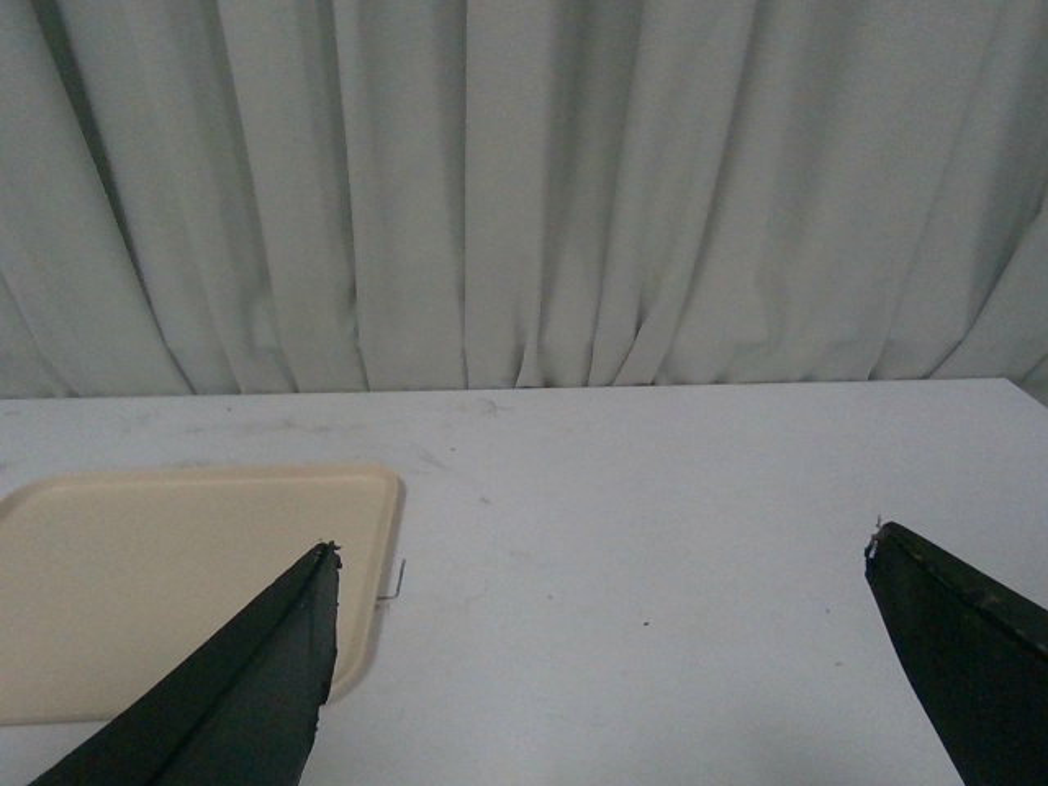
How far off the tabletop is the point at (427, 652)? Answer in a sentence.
Its height is 0.0 cm.

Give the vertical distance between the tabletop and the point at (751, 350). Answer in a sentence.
It's 4.5 cm up.

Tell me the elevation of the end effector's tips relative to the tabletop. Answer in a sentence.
I'd estimate 26.8 cm.

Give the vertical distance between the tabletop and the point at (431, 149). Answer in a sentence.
It's 24.4 cm up.

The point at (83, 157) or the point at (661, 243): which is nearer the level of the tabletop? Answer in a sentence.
The point at (661, 243) is lower.

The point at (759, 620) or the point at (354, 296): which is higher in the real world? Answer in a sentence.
It's the point at (354, 296).

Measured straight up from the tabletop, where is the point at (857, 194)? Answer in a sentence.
It's 20.4 cm up.

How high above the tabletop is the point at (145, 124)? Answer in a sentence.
Its height is 26.5 cm.

